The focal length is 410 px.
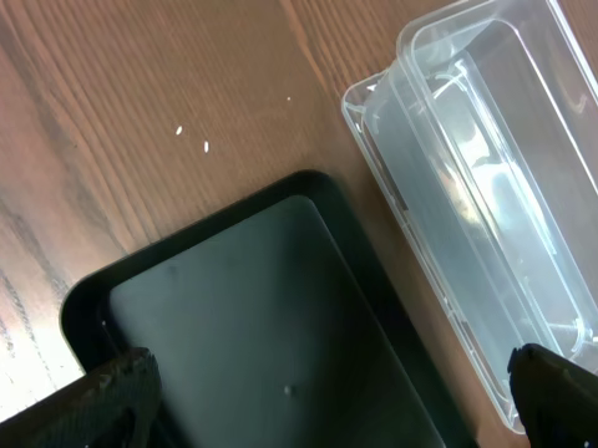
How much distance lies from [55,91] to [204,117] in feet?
0.320

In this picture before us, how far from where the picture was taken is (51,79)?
285mm

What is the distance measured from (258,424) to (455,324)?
0.175 m

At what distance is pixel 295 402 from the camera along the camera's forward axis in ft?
0.961

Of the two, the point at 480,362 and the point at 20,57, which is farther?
the point at 480,362

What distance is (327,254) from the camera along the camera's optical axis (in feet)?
1.024

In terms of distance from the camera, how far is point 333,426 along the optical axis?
297 millimetres

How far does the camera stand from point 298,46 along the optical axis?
13.02 inches

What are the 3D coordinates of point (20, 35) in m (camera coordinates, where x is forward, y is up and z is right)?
(0.285, 0.126, -0.185)

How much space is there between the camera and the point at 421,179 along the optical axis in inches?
11.47

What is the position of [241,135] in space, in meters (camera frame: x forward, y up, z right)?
(0.310, 0.067, -0.043)

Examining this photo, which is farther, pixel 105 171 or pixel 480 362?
pixel 480 362

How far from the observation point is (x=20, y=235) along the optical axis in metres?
0.270

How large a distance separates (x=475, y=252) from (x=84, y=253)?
26.0cm

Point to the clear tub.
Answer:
[528,187]

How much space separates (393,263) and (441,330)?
2.77 inches

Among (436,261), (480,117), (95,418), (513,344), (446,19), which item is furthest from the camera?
(480,117)

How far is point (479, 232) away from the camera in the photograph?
249 millimetres

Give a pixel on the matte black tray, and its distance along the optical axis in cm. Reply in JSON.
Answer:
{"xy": [253, 310], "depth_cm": 29.4}
